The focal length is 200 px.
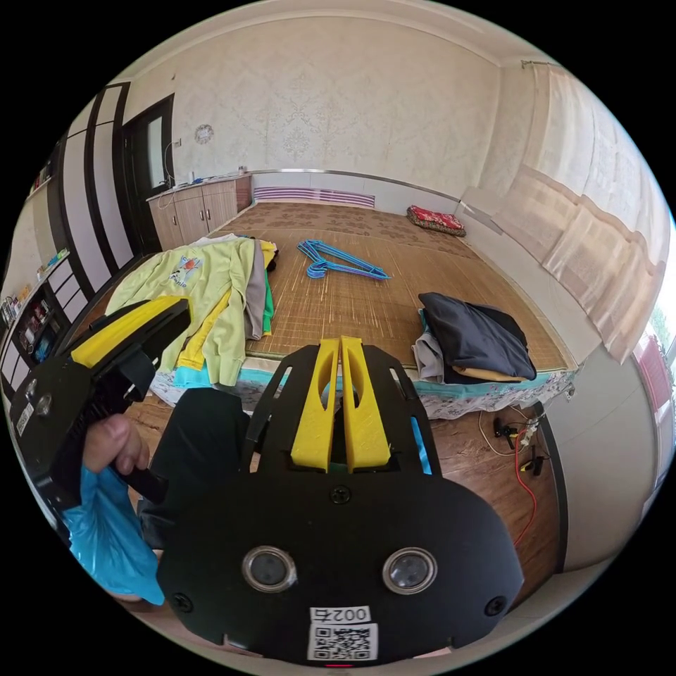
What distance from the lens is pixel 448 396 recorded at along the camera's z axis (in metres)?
0.615

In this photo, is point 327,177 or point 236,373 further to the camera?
point 327,177

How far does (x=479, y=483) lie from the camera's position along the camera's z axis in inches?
32.18

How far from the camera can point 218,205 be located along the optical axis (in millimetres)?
1569

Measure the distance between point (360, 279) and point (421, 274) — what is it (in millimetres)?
390

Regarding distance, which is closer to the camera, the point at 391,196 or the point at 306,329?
the point at 306,329

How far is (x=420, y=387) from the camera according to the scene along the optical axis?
55.6 cm

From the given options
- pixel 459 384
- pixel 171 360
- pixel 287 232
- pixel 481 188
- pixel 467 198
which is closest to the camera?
pixel 171 360

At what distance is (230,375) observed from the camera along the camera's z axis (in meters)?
0.469

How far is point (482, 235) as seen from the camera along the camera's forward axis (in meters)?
1.613

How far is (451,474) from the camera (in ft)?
2.823

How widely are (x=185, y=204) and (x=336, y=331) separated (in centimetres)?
242.3

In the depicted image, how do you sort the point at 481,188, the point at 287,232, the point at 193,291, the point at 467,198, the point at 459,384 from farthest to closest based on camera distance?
the point at 467,198, the point at 481,188, the point at 287,232, the point at 193,291, the point at 459,384

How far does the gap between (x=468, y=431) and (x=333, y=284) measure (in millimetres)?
1205

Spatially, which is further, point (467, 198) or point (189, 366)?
point (467, 198)

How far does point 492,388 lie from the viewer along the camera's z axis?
60.5 cm

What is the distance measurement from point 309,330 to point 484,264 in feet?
5.549

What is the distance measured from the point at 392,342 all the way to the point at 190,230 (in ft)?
8.445

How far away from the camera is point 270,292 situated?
28.85 inches

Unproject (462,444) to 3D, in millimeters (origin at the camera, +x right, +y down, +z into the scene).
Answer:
(756, 637, 979)

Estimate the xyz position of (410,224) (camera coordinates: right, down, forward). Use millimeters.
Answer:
(754, -1265, 1845)

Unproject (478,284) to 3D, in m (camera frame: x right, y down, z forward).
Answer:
(0.904, -0.374, 1.077)

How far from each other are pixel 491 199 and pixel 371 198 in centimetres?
139.5
